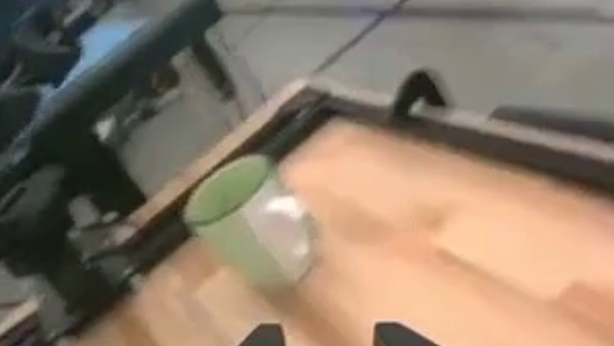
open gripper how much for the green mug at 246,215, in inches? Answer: 3.3
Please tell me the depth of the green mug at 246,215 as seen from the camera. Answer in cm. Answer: 55.0
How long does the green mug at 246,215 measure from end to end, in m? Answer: 0.120
